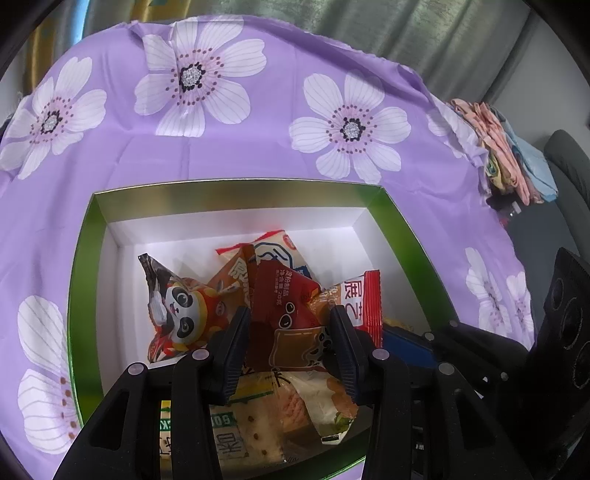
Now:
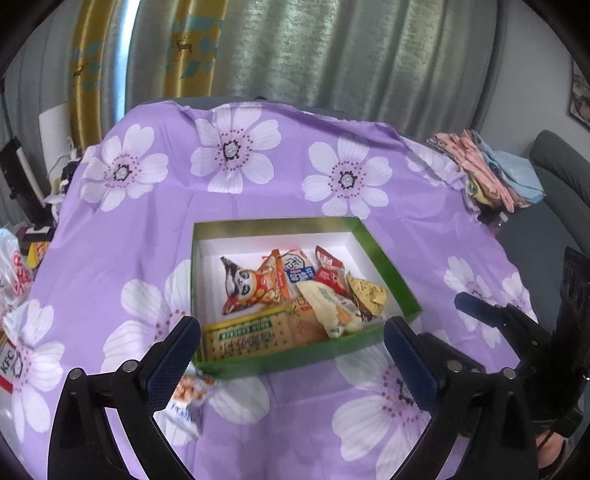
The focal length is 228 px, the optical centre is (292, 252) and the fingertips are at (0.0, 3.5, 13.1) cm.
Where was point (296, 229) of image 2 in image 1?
[280, 198]
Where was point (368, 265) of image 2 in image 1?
[387, 258]
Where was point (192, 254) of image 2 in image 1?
[78, 253]
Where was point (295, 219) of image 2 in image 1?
[279, 182]
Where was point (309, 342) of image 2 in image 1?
[306, 437]
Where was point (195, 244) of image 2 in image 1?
[97, 229]
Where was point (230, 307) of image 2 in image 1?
[159, 353]
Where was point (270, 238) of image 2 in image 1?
[236, 213]
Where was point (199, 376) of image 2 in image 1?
out of view
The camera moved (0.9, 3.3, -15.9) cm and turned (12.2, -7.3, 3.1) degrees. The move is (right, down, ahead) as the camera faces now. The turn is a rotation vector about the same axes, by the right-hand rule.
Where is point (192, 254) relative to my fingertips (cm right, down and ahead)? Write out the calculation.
Match in image 1: (78, 253)
Lens distortion: too large to triangulate
Depth ≈ 25.3 cm
Right of the camera ≈ -12.0 cm
Down from the camera ≈ 0.3 cm
Offset = (right, down, depth) − fingertips = (-12.0, 0.3, 25.3) − (0.0, 3.5, 13.1) = (-12.0, -3.2, 12.2) cm
Between the fingers? no
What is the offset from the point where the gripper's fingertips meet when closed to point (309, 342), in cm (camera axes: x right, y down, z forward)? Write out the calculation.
Match in image 1: (306, 437)
Lens distortion: too large to triangulate
Depth ≈ 24.2 cm
Right of the camera ≈ 1.9 cm
Down from the camera ≈ 10.1 cm
Offset = (right, down, depth) − fingertips = (1.9, 10.1, 24.2) − (0.0, 3.5, 13.1) = (1.9, 6.6, 11.1) cm
Between the fingers? no
